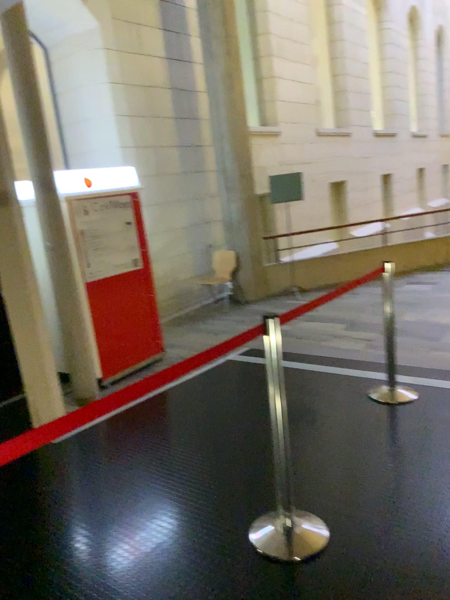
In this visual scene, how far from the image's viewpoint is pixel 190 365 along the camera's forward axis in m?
1.70

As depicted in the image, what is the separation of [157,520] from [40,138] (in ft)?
10.7

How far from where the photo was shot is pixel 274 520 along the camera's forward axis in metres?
2.29

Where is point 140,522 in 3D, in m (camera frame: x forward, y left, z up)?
(2.41, 0.40, -1.11)

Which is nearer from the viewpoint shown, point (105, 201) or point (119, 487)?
point (119, 487)

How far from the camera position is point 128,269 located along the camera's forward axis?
4.90 metres

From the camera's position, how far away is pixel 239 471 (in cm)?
283

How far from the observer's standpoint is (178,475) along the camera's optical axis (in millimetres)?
2820

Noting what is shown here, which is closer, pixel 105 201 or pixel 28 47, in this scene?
pixel 28 47

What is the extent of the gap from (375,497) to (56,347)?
9.79ft

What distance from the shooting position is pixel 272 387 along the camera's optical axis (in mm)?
2117

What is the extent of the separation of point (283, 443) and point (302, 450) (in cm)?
58

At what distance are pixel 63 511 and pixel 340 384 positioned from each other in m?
2.35

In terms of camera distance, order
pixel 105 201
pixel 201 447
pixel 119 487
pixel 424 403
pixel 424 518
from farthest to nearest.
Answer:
pixel 105 201 → pixel 424 403 → pixel 201 447 → pixel 119 487 → pixel 424 518

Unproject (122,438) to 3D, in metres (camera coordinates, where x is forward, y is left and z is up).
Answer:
(3.36, 0.69, -0.98)

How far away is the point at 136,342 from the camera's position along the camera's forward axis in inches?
194

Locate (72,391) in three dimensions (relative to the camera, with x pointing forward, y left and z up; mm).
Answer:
(4465, 1353, -877)

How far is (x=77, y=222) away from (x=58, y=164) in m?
0.83

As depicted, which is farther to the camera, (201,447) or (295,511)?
(201,447)

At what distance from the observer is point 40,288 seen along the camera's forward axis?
12.1ft

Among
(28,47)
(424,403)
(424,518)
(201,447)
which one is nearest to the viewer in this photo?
(424,518)

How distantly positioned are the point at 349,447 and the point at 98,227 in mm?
3037

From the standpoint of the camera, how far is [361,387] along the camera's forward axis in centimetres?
396
